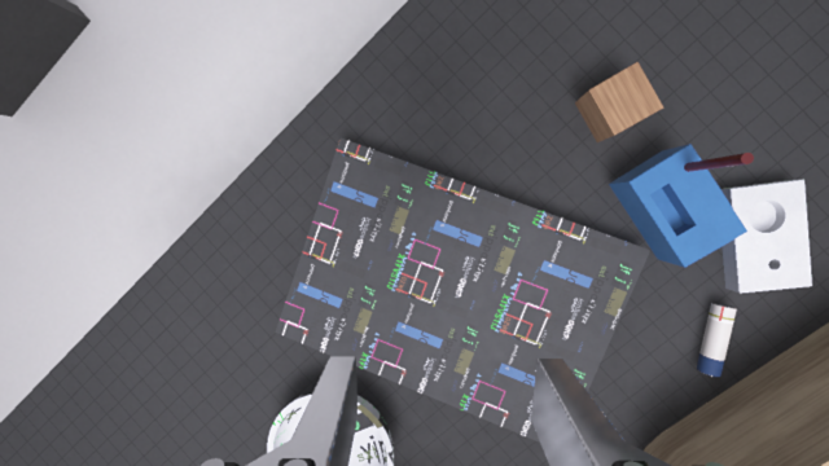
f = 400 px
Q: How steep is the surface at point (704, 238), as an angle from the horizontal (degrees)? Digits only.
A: 0
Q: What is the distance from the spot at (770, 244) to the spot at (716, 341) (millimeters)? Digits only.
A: 74
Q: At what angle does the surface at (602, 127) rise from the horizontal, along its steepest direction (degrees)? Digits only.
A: 89
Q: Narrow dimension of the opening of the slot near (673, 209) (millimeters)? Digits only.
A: 13
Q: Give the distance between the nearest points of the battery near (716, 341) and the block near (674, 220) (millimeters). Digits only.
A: 45
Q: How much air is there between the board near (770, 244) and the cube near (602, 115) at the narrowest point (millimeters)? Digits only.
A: 74
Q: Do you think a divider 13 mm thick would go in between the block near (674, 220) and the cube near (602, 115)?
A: yep
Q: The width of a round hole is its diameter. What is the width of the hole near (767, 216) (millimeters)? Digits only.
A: 22
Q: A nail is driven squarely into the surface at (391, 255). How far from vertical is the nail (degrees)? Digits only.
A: 0
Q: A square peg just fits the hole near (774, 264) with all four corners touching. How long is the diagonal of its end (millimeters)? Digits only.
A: 8
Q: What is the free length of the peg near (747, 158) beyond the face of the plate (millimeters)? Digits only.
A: 52
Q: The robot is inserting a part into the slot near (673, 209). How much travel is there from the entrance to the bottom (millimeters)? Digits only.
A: 13
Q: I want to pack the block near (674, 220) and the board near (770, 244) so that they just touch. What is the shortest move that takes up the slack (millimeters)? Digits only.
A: 5
